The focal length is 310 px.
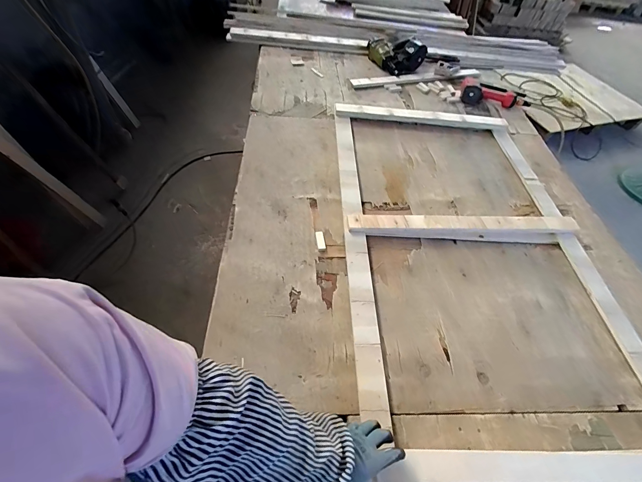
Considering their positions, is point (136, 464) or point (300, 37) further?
point (300, 37)

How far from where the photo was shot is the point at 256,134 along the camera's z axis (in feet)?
4.191

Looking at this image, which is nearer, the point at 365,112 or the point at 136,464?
the point at 136,464

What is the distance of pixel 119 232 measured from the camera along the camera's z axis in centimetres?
180.7

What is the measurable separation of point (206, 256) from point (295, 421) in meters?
1.430

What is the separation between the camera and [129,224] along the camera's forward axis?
1819 mm

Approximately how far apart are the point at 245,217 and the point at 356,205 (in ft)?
1.175

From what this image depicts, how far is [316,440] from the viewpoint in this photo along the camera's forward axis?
42.8cm

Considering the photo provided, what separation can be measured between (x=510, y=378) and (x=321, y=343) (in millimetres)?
467

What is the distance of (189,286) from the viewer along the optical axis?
1.605m

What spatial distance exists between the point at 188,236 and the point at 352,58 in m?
1.336

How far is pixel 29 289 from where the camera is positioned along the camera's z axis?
182 mm

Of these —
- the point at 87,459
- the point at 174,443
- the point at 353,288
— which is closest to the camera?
the point at 87,459

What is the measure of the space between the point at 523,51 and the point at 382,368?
6.425 ft

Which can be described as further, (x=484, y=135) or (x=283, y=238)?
(x=484, y=135)

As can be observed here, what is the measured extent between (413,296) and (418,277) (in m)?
0.069

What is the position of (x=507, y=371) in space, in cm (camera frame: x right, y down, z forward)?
(45.8, 32.0, 76.2)

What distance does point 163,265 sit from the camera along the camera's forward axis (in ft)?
5.453

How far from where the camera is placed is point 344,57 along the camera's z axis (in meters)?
1.589

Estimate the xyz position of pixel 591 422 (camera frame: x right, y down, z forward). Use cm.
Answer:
(62.1, 41.7, 71.2)

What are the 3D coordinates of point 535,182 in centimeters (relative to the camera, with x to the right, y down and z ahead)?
(80.2, -22.0, 116.1)

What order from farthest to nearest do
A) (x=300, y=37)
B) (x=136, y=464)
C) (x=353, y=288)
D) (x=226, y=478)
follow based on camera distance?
(x=300, y=37) → (x=353, y=288) → (x=226, y=478) → (x=136, y=464)

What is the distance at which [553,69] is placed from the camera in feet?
5.798
